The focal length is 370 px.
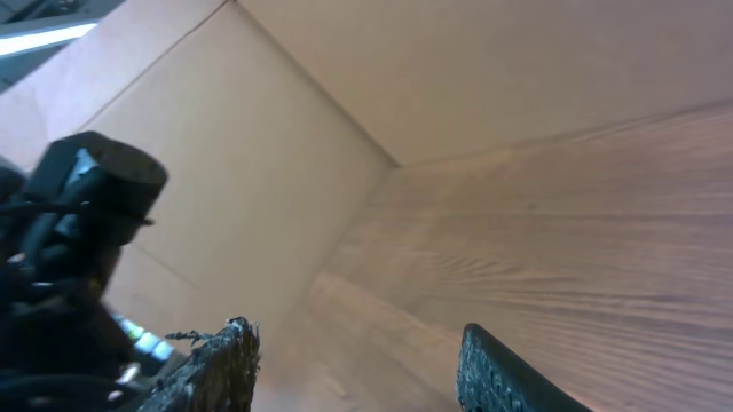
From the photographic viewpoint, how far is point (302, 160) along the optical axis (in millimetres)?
1059

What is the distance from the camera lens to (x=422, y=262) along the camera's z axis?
69.3 centimetres

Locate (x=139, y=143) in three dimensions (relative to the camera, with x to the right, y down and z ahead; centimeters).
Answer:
(-54.4, -14.6, 89.5)

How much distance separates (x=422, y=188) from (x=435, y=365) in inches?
18.87

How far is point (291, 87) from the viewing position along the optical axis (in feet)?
3.43

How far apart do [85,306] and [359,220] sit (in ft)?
2.93

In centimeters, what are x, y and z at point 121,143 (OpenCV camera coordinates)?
(-18.5, -4.6, 28.3)

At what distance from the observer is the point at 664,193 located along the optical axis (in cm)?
40.8

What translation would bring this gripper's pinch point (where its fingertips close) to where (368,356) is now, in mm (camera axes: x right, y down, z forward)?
(8, 223, 534)

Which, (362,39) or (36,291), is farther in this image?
(362,39)

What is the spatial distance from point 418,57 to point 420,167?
0.36 meters

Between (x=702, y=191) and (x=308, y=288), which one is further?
(x=308, y=288)

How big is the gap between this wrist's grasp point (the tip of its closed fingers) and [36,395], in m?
0.20

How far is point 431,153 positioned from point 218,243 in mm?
591

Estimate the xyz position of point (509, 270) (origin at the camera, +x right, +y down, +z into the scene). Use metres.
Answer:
(0.200, 0.092, 0.511)

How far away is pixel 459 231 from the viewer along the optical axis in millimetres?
662

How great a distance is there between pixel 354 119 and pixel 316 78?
5.99 inches

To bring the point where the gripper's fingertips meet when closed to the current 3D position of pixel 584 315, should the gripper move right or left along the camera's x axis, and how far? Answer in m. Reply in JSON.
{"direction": "right", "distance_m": 0.232}

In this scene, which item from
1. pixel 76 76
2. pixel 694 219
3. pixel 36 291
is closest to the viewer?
pixel 36 291

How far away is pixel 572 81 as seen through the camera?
0.53m

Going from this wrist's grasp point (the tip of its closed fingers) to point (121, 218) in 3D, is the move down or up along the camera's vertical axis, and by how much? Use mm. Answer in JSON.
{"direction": "up", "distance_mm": 25}

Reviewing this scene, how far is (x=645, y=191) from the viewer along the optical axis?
16.88 inches

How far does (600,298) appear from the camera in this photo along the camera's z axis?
0.39 m

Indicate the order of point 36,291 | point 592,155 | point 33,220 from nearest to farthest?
point 36,291 → point 33,220 → point 592,155

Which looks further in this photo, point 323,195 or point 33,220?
point 323,195

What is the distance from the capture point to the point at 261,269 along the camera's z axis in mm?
1001

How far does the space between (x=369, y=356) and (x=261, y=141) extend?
0.65 meters
